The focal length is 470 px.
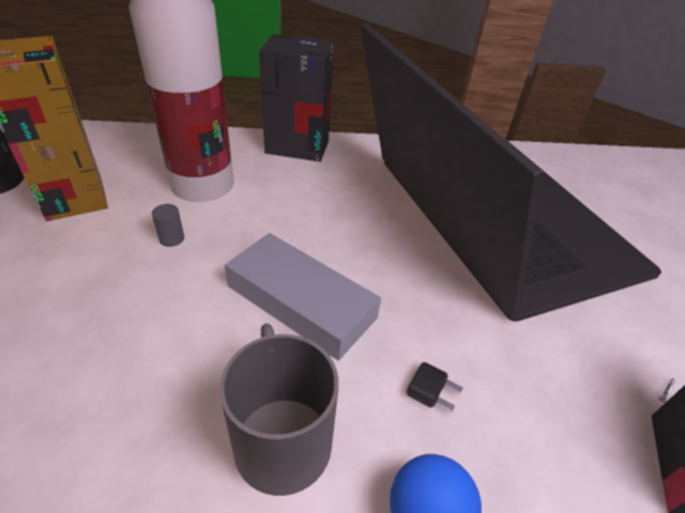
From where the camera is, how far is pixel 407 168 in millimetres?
638

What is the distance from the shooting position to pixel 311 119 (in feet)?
2.234

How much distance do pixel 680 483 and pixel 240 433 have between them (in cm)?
35.3

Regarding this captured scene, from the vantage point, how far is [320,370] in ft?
1.224

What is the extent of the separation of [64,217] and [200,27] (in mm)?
297

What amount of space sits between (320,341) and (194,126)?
0.302 meters

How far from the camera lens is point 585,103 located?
7.913ft

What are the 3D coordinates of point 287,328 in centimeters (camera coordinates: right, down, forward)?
(-5.8, 7.6, 49.5)

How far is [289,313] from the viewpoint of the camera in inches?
18.81

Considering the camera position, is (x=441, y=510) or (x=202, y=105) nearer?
(x=441, y=510)

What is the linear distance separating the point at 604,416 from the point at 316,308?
0.293 m

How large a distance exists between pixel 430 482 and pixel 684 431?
0.233m

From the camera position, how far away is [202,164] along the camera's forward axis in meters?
0.600

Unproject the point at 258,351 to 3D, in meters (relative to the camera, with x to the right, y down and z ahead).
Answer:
(-0.066, 0.074, 0.367)

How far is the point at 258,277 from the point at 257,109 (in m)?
2.475

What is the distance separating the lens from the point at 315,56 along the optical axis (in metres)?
0.623

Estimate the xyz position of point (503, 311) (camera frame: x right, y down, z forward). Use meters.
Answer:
(0.180, 0.062, 0.526)

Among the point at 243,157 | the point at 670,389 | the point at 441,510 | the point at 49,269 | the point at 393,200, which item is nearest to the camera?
the point at 441,510

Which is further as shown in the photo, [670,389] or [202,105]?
[202,105]

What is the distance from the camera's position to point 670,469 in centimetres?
39.6

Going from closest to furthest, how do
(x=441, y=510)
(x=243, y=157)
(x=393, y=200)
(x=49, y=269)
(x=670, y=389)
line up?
(x=441, y=510), (x=670, y=389), (x=49, y=269), (x=393, y=200), (x=243, y=157)

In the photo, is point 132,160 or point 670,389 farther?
point 132,160

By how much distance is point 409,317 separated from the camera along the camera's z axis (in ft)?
1.694
